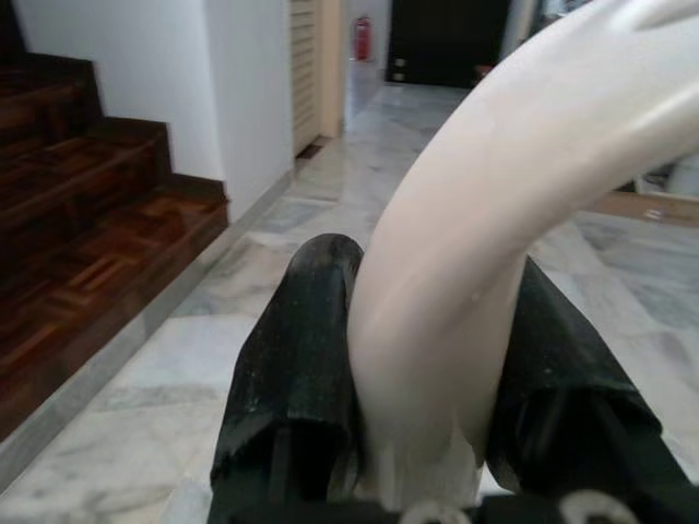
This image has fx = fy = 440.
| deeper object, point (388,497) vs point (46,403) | point (46,403) |
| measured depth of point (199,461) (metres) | 0.85 |
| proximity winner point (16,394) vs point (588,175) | point (588,175) |
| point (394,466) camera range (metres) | 0.06 |
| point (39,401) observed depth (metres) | 0.84 |
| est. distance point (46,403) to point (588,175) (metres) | 1.06 |
